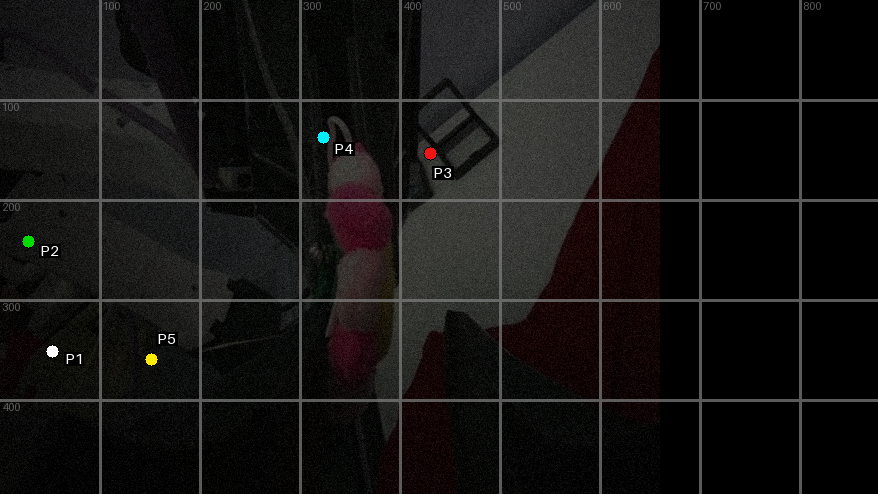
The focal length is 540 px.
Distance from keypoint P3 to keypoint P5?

58.7 cm

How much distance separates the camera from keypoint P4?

16.1 cm

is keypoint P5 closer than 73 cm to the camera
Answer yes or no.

no

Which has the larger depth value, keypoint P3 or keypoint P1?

keypoint P1

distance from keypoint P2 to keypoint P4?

35.8 cm

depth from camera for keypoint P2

43.9 cm

